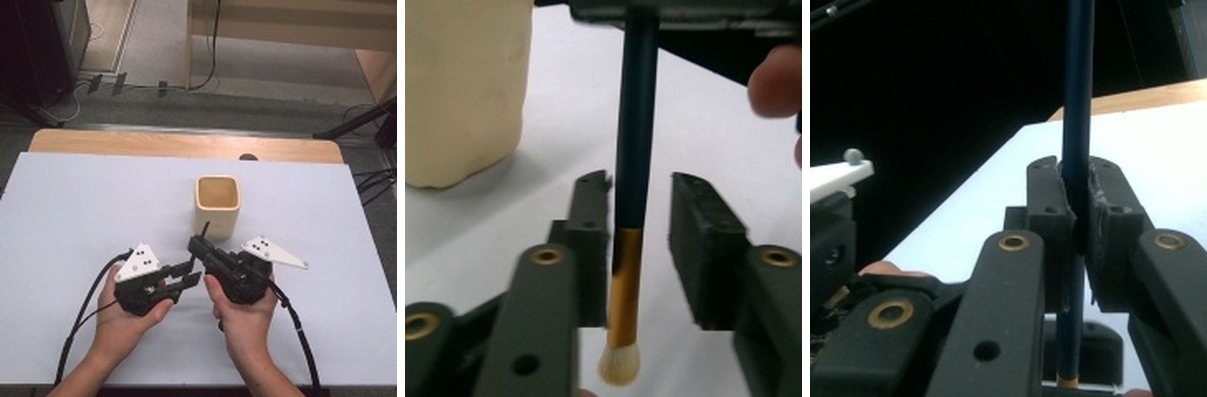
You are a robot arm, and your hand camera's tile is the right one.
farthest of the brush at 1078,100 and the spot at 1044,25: The spot at 1044,25
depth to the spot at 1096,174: 3.9 inches
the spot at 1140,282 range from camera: 3.0 inches
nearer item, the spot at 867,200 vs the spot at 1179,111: The spot at 1179,111
